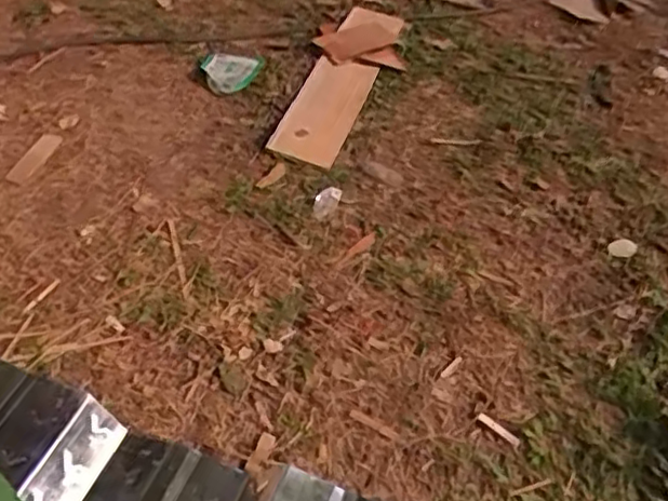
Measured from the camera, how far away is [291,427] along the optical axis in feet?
2.403

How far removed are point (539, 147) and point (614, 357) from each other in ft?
1.184

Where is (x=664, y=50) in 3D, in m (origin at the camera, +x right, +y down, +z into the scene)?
(0.590, -0.358, 1.234)

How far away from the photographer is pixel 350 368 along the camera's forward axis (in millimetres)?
788

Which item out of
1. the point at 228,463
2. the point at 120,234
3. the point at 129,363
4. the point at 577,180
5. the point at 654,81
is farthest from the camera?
the point at 654,81

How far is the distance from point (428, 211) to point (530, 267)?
15.4 cm

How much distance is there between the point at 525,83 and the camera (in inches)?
45.69

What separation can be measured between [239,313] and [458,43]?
0.697m

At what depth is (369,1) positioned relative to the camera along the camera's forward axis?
1291mm

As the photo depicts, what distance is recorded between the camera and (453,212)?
94.9cm

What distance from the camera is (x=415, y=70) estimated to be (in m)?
1.184

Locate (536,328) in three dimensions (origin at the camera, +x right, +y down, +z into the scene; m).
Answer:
(0.246, 0.095, 0.840)

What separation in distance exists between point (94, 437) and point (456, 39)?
90.9 cm

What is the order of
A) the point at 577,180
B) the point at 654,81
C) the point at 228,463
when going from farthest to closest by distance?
the point at 654,81 > the point at 577,180 > the point at 228,463

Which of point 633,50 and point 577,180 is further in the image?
point 633,50

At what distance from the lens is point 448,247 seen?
3.002ft

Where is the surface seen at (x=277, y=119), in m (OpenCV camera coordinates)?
(-0.086, -0.200, 1.053)

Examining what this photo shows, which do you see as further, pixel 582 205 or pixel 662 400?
pixel 582 205

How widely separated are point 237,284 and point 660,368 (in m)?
0.506

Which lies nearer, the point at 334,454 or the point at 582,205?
the point at 334,454

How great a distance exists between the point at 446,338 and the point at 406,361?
0.190 ft

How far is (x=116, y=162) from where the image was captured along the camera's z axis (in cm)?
97.5

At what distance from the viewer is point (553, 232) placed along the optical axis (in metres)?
0.947
